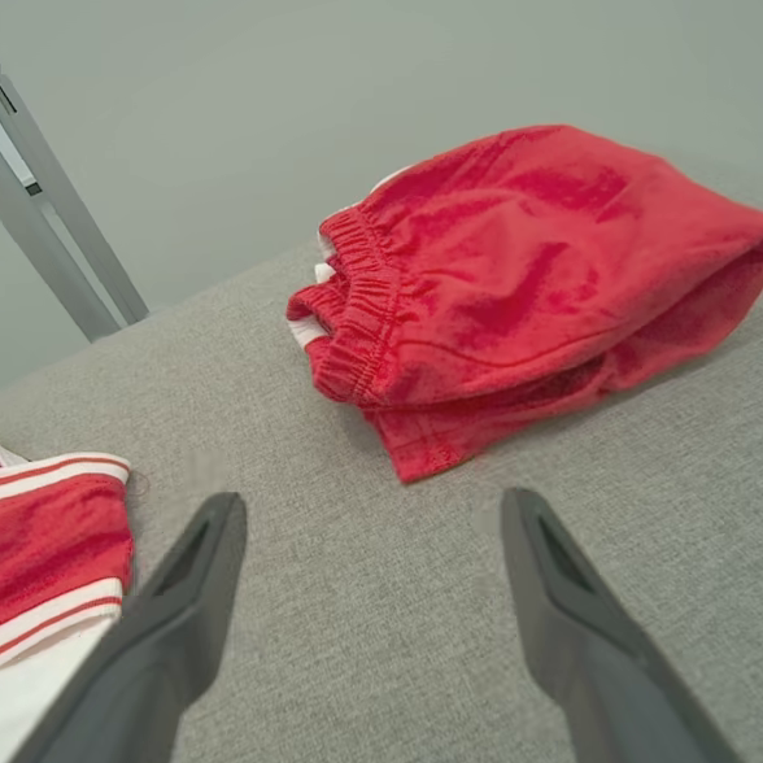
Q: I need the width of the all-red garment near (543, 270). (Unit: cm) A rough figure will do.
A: ~15 cm
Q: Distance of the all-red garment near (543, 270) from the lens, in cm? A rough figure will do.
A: ~22 cm
